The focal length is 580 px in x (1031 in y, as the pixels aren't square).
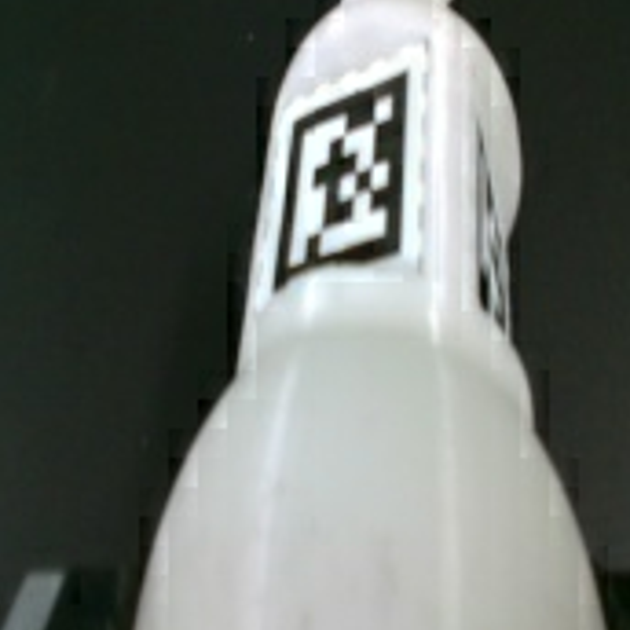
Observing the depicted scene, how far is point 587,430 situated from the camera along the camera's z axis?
0.134 metres

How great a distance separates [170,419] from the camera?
0.134m

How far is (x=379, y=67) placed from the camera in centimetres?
8.5

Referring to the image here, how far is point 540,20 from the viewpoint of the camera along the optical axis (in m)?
0.160

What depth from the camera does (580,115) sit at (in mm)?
153

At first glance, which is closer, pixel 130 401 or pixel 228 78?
pixel 130 401

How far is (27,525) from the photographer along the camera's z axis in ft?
0.422

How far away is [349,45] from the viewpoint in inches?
3.51

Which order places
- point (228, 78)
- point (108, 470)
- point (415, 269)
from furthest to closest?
point (228, 78) → point (108, 470) → point (415, 269)

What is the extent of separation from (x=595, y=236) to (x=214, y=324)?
0.314 feet

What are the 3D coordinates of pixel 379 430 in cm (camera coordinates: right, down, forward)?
(0.7, 0.7, 6.2)

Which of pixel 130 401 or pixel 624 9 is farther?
pixel 624 9

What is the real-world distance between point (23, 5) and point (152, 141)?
46mm

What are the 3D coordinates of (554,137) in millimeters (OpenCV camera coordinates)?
(63, -26, 152)

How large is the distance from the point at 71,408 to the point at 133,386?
1.4 centimetres

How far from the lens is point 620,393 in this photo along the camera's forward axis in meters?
0.136

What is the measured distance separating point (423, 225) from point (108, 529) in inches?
3.41

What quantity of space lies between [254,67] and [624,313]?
0.329 ft

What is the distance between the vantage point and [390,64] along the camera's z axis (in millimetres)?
85

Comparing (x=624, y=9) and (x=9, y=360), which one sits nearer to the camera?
(x=9, y=360)

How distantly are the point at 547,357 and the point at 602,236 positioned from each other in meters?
0.025

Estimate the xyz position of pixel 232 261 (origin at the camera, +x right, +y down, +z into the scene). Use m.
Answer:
(-0.020, -0.007, 0.144)

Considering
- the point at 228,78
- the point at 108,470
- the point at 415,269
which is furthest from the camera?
the point at 228,78
